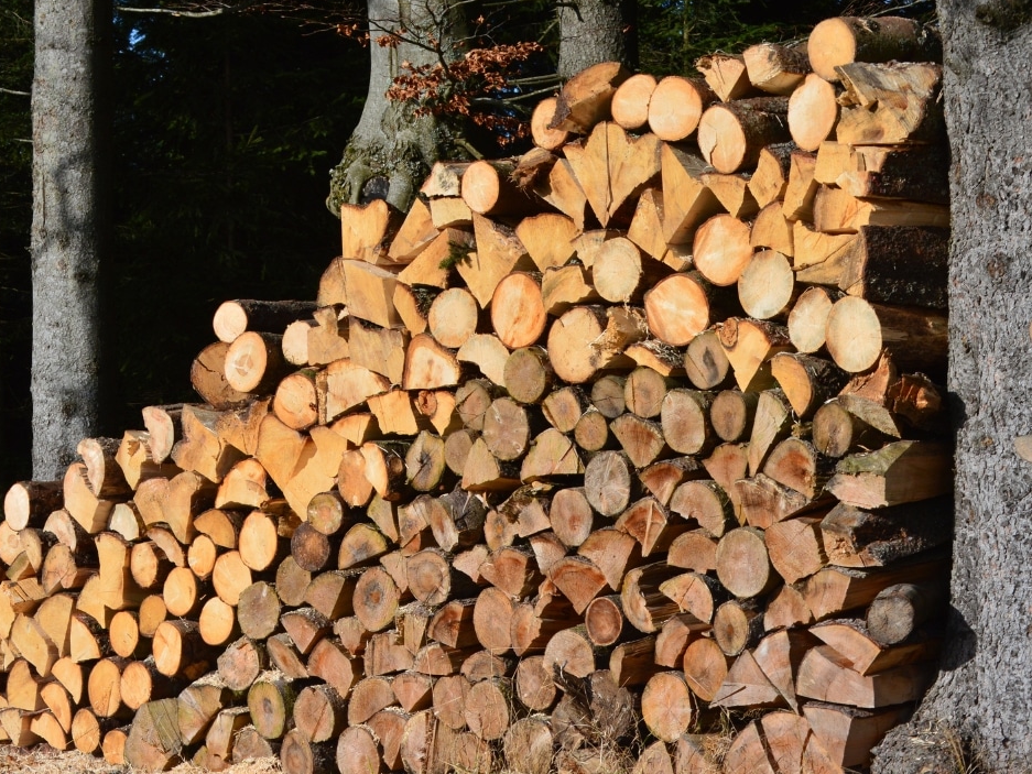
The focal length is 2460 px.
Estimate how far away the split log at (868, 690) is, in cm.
644.1
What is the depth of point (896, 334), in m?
6.44
